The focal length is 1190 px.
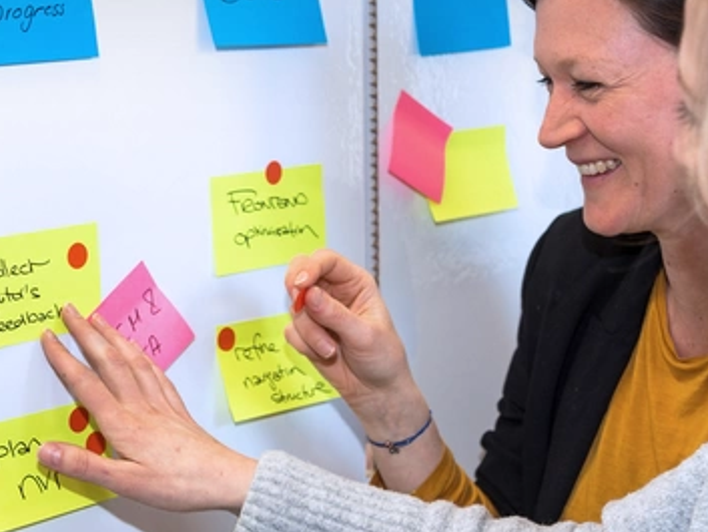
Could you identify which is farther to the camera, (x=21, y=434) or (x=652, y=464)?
(x=652, y=464)

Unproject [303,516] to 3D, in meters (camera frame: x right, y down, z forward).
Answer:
(-0.04, 0.21, 1.00)

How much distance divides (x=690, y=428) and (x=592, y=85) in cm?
35

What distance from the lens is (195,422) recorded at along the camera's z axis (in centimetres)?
106

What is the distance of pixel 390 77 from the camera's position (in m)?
1.27

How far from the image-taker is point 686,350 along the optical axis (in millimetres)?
1232

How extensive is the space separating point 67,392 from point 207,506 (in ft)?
0.51

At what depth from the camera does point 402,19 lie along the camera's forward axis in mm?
1273

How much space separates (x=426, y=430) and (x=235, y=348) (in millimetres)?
218

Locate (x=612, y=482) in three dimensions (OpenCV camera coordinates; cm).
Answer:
(26, 22, 124)

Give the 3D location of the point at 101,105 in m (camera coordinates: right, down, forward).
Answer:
(-0.21, -0.13, 0.97)

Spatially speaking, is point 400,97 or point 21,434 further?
point 400,97

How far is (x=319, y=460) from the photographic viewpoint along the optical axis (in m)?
1.24

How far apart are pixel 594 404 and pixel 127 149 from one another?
559 millimetres

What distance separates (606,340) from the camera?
1.27 meters

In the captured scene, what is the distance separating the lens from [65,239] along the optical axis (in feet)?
3.17

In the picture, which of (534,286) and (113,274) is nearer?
(113,274)

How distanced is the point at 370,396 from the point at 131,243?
0.31 metres

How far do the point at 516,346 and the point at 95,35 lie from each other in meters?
0.72

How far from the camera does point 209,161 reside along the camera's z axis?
3.52 ft

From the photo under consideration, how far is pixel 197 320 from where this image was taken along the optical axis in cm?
109
